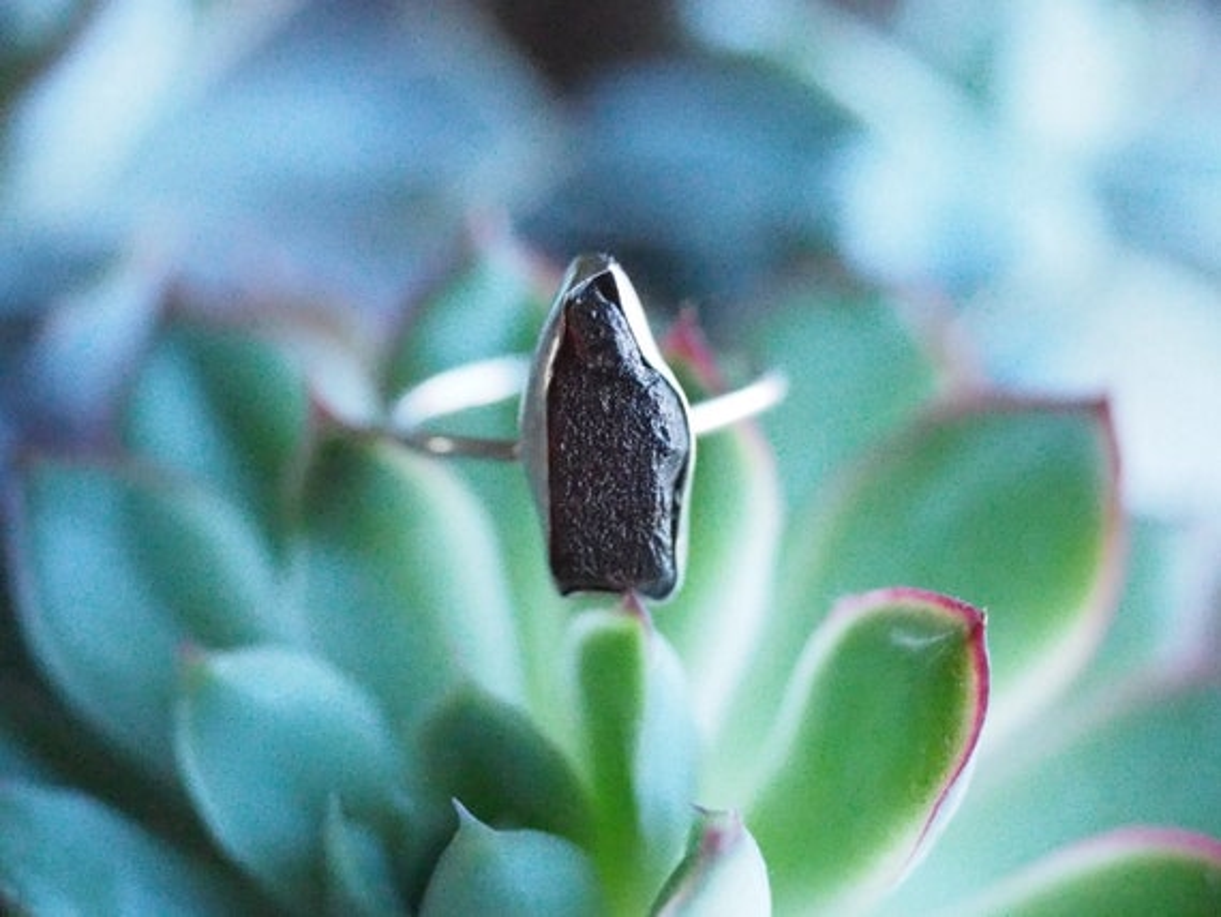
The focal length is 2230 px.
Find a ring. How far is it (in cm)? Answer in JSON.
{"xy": [594, 436], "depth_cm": 9.8}
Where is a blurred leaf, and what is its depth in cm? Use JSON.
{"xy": [969, 543], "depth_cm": 10.7}
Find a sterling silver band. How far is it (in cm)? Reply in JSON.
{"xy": [513, 384], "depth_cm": 12.7}
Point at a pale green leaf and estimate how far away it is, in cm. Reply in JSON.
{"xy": [131, 592], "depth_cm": 10.7}
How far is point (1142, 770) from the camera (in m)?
0.105
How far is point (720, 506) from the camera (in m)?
0.106
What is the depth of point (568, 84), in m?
0.153
